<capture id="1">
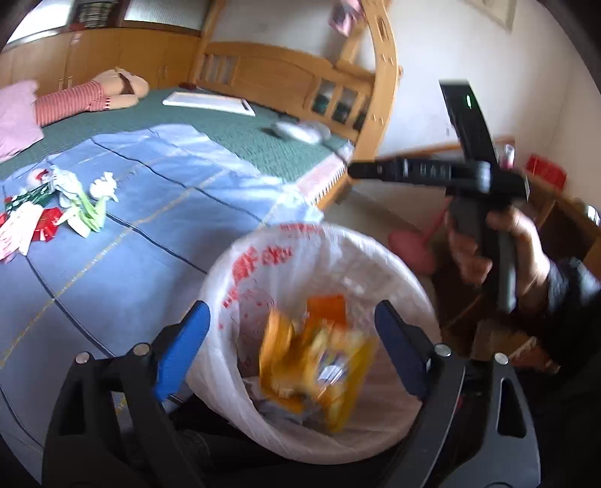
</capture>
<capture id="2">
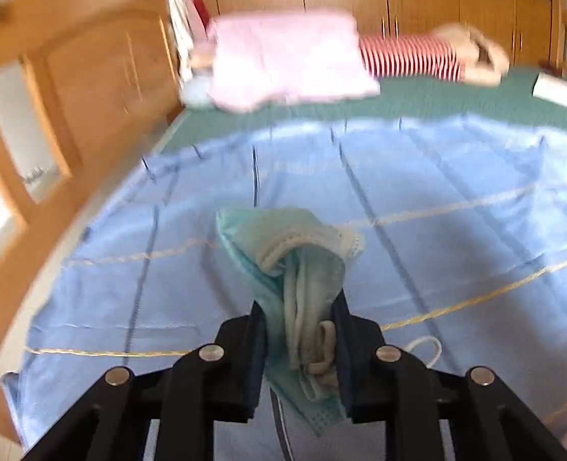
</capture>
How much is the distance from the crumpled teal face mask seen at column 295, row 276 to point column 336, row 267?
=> 1.4 cm
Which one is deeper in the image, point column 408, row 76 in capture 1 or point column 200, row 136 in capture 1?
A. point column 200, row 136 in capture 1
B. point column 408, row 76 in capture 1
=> B
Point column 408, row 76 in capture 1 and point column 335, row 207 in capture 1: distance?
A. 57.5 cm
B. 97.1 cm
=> B
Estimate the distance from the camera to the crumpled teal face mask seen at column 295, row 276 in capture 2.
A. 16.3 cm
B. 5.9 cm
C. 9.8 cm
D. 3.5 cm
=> C
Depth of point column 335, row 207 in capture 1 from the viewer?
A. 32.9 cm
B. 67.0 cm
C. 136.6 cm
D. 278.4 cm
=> C
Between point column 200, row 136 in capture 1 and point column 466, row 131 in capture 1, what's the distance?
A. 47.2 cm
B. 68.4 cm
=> B
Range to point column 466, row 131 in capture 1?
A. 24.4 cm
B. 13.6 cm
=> B
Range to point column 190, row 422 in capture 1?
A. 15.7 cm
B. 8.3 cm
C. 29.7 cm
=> A
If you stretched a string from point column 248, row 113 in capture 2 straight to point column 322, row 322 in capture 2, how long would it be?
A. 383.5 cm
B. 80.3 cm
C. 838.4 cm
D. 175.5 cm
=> B
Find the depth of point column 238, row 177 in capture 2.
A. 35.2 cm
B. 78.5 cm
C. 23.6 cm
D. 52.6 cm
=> D
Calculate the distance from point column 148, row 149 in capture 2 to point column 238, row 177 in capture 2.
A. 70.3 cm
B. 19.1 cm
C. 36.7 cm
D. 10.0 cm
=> C
